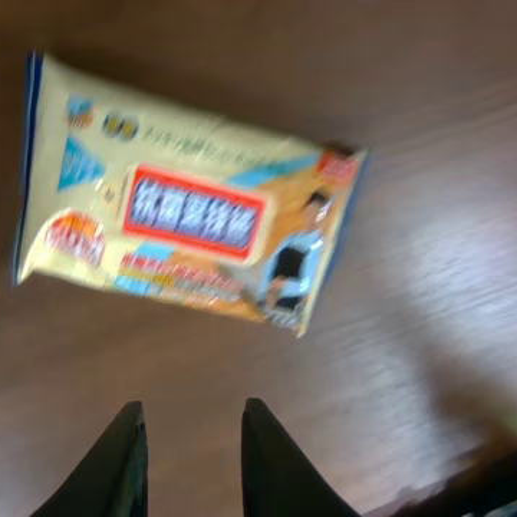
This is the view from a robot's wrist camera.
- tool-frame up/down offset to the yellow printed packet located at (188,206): 2.8 cm down
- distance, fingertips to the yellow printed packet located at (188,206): 21.2 cm
